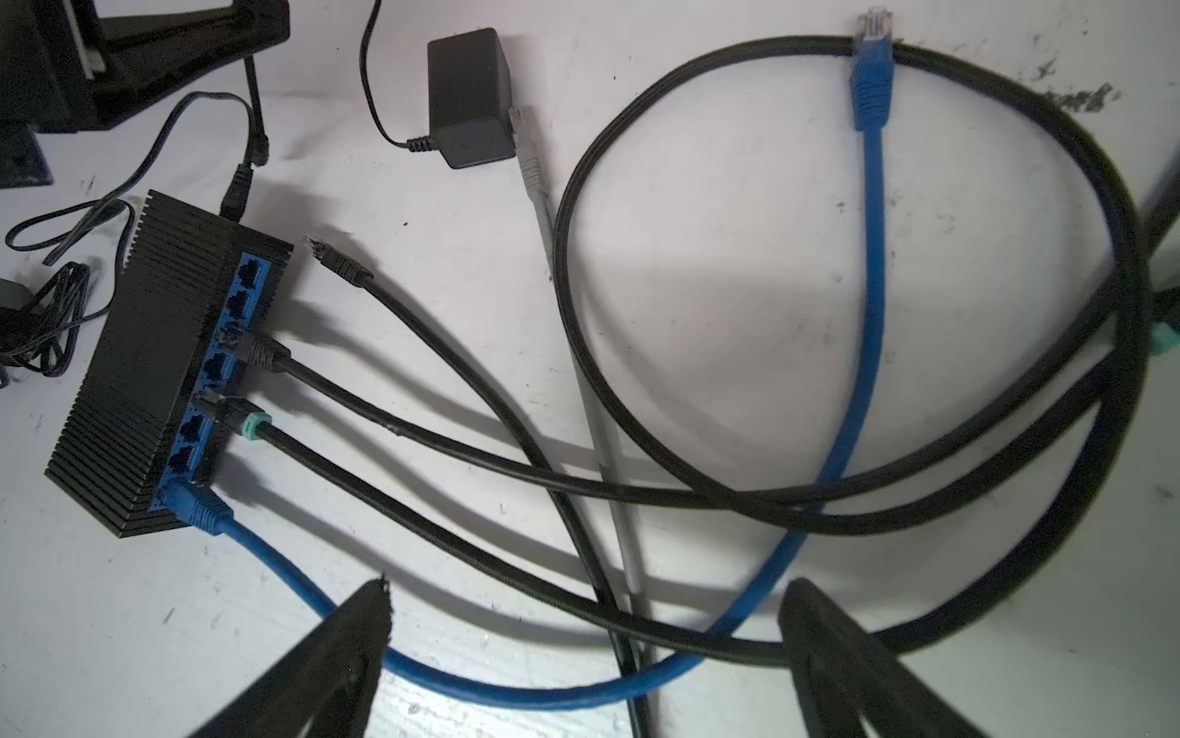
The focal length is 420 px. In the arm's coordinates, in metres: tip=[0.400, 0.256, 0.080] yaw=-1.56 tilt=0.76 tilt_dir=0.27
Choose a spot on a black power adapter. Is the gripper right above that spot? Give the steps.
Black power adapter: at (469, 80)
Where the gripper would land: (624, 552)
Gap right in the image ≈ -0.062 m
Gap up in the image ≈ 0.191 m
Image right, in the arm's axes = (cos(yaw), sin(yaw)) = (cos(-1.56), sin(-1.56)) = (0.011, -1.000)
Image up, in the arm's axes = (-sin(yaw), cos(yaw)) = (1.000, 0.011)
Move = gap right × image right + gap up × image up = -0.062 × (0.011, -1.000) + 0.191 × (1.000, 0.011) = (0.190, 0.064) m
Goal = tip + move = (0.400, 0.256) + (0.190, 0.064) = (0.590, 0.320) m
Distance to move = √(0.190² + 0.064²) = 0.200 m
Lined up (within 0.02 m)? 0.200 ≥ 0.02, so no
